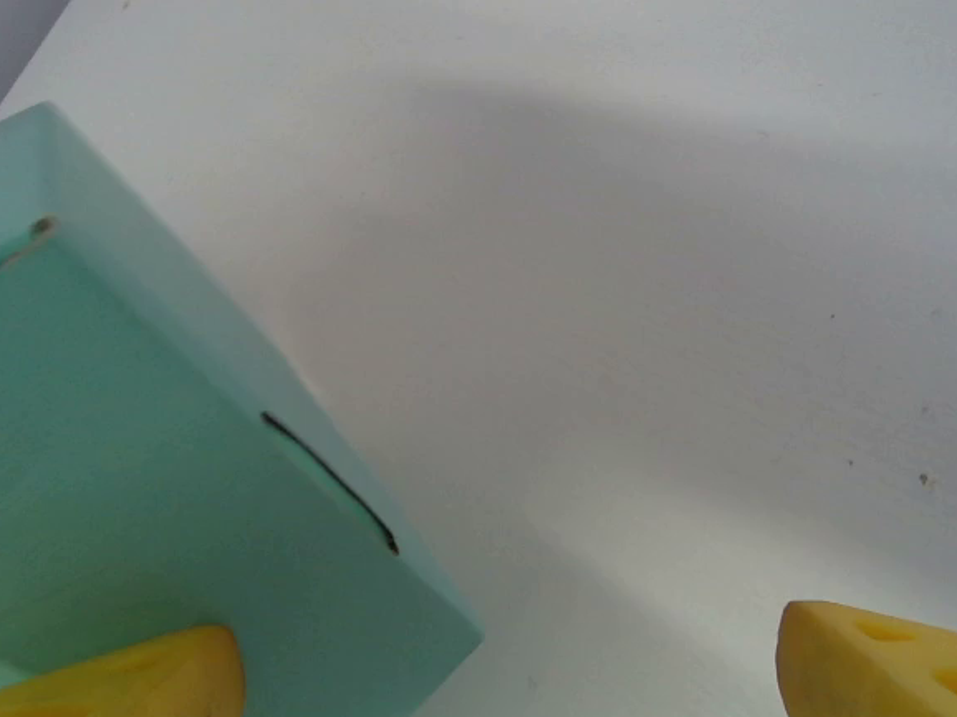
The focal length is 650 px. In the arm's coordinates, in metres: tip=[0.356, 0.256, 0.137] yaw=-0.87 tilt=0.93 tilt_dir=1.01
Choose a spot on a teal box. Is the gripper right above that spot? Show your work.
Teal box: pixel (156, 484)
Going straight down, the gripper lands at: (648, 659)
Offset right in the image ≈ -0.031 m
Offset up in the image ≈ 0.018 m
Image right, in the arm's axes = (cos(yaw), sin(yaw)) = (cos(-0.87), sin(-0.87)) = (0.645, -0.764)
Image up, in the arm's axes = (-sin(yaw), cos(yaw)) = (0.764, 0.645)
Move = offset right × image right + offset up × image up = -0.031 × (0.645, -0.764) + 0.018 × (0.764, 0.645) = (-0.006, 0.035) m
New position = tip + move = (0.356, 0.256) + (-0.006, 0.035) = (0.350, 0.291) m
Length of the move = √((-0.006)² + 0.035²) = 0.036 m
Lined up (within 0.02 m)? 0.036 ≥ 0.02, so no
